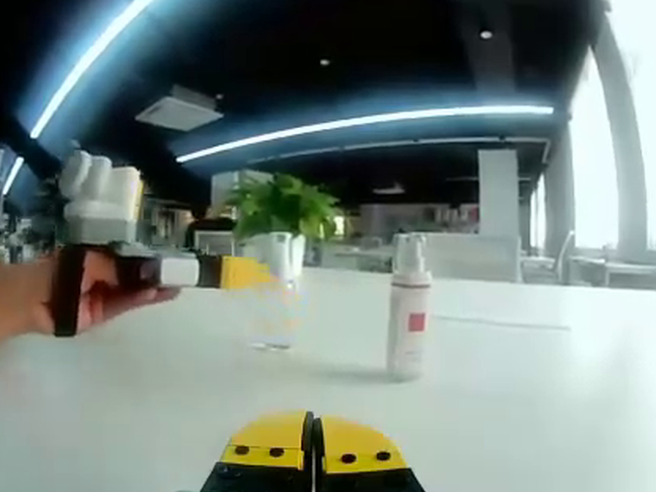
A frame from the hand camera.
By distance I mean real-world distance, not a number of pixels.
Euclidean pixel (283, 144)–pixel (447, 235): 3.77 meters.
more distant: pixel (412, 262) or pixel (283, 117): Pixel (283, 117).
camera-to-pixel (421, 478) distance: 0.13 meters.
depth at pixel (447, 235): 1.19 meters.
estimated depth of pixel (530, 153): 4.24 meters.
